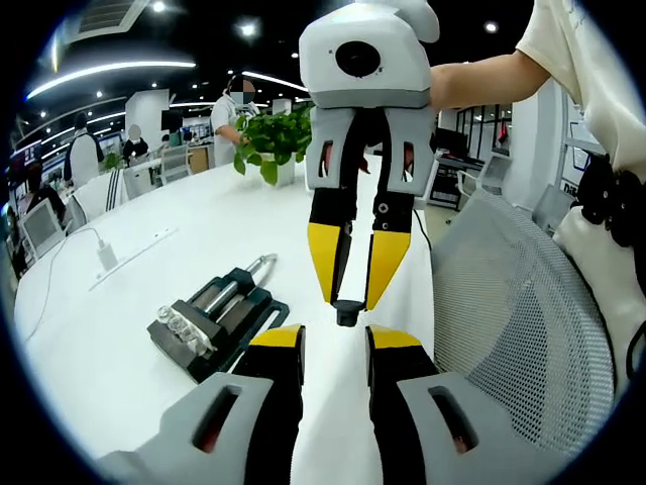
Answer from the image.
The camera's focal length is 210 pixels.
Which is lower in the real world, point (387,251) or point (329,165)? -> Point (387,251).
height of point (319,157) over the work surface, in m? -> 0.192 m.
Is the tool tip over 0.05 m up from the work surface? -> Yes.
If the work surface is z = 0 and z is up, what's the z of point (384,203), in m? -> 0.173 m.
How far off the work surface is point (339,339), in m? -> 0.000 m.
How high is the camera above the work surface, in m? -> 0.211 m.
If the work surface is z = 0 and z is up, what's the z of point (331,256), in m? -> 0.144 m.
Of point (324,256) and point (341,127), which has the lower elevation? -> Point (324,256).
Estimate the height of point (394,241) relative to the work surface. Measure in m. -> 0.157 m.
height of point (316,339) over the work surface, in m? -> 0.000 m.
